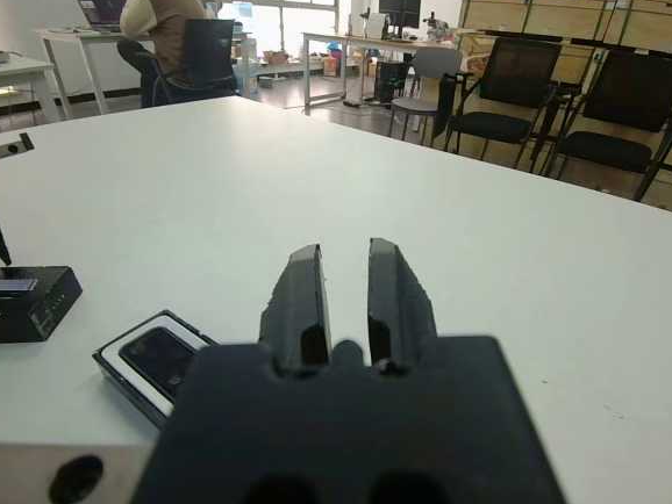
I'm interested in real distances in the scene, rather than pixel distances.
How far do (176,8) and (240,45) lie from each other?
1562 millimetres

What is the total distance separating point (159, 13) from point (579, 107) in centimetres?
253.2

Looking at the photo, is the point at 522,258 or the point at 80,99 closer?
the point at 522,258

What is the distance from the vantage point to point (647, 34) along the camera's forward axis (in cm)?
189.8

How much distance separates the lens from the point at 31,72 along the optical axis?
124.6 cm

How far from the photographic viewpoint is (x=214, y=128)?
2.298 feet

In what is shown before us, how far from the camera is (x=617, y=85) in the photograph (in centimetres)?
195.2

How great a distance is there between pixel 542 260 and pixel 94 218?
467mm

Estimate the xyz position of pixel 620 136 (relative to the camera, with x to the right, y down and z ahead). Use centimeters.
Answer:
(179.4, -73.3, 208.9)

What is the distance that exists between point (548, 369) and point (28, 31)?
3998mm

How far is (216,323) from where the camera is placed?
25.3 cm

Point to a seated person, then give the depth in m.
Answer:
(170, 19), 2.014 m

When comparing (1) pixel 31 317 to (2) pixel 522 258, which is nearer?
(1) pixel 31 317

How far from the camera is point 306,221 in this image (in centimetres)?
39.4

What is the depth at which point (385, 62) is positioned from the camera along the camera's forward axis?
149.34 inches

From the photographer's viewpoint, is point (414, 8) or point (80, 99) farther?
point (414, 8)

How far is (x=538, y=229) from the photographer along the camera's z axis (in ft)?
1.338

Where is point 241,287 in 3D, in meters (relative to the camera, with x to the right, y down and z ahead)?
(-0.078, 0.029, 0.288)
